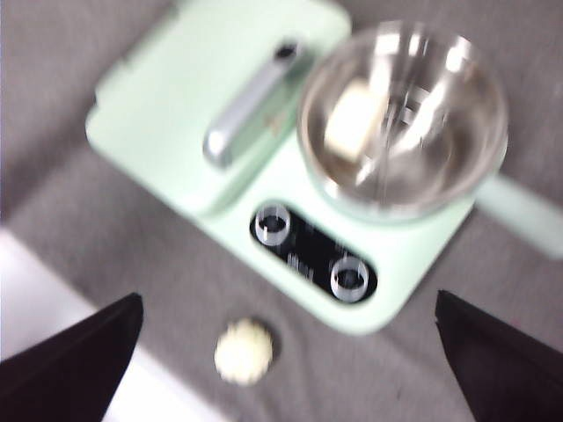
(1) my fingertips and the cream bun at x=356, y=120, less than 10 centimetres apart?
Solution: no
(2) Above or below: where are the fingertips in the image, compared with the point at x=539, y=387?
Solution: above
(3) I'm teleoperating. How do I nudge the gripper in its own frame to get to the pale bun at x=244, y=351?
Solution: 4.4 centimetres left, 19.9 centimetres down, 20.9 centimetres forward
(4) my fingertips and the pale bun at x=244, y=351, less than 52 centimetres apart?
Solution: yes
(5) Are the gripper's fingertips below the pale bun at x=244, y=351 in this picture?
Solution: no
